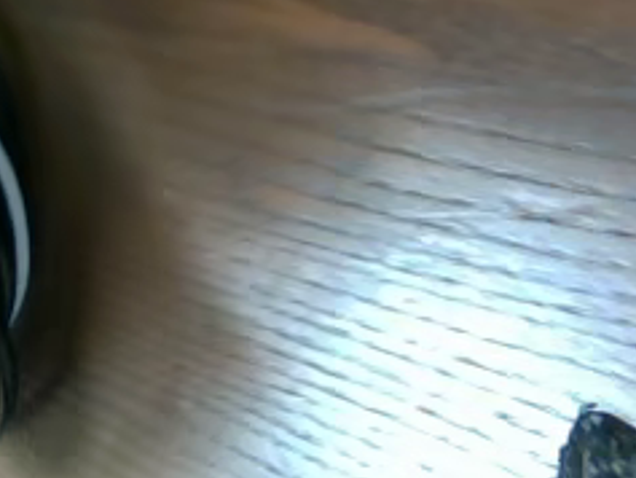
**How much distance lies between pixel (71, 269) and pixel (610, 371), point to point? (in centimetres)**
10.7 centimeters

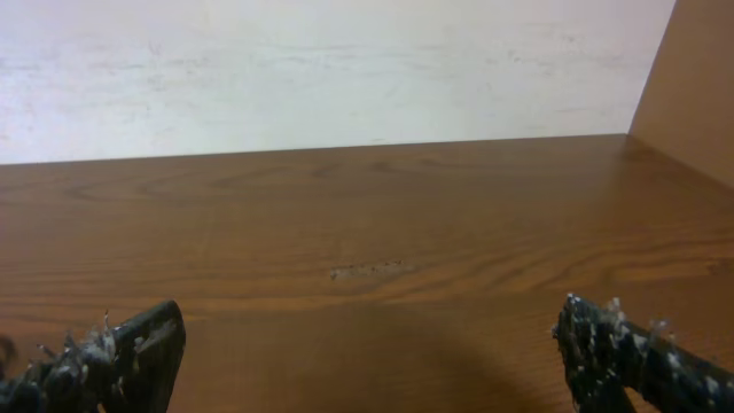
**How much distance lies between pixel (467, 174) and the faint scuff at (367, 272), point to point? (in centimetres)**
23.9 centimeters

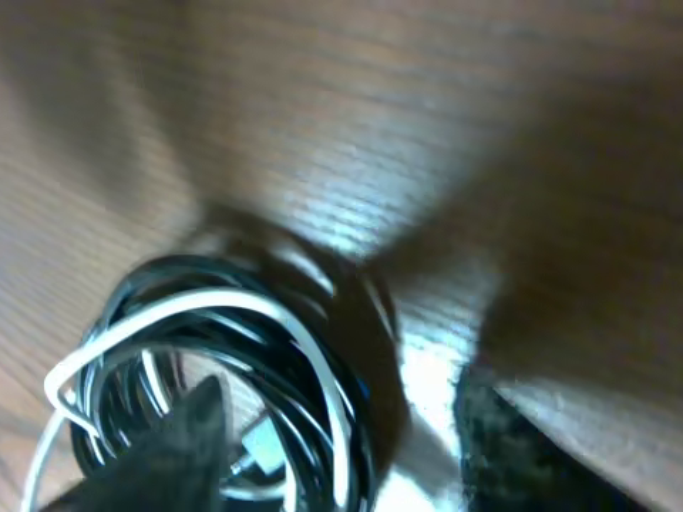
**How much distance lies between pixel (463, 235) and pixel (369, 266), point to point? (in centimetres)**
2.3 centimeters

